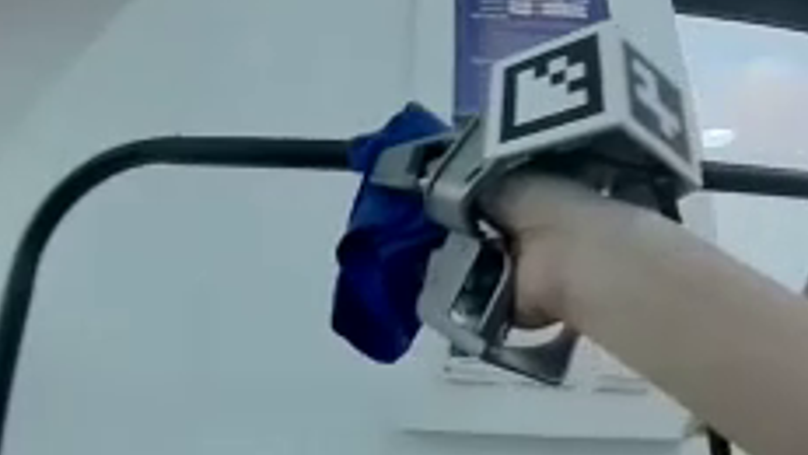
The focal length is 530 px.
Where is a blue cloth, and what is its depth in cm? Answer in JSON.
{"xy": [386, 243], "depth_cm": 33.0}
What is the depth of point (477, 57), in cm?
90.2
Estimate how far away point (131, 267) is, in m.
0.866
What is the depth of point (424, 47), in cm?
92.4
